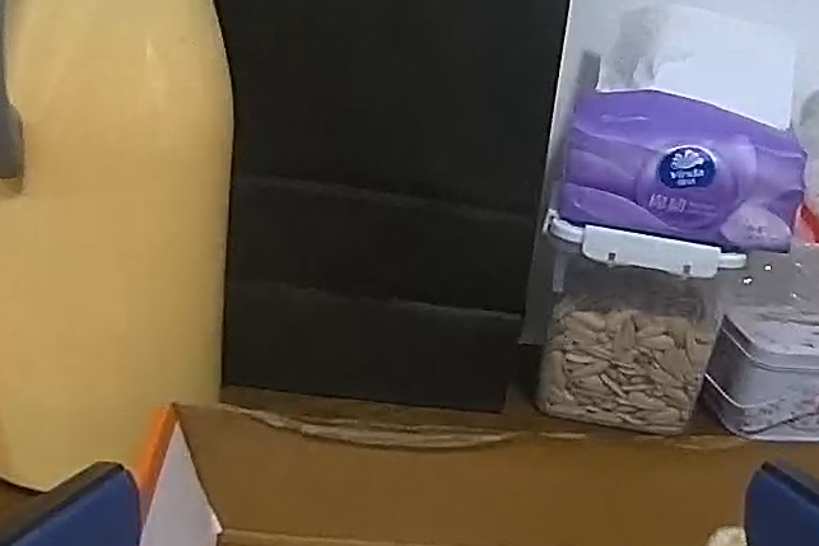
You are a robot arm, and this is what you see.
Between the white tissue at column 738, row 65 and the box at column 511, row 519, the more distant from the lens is the white tissue.
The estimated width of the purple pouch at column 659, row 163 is 8.1 centimeters.
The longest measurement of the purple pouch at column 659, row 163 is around 13.5 centimeters.
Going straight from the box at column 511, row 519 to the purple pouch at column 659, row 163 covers 21.3 centimeters.
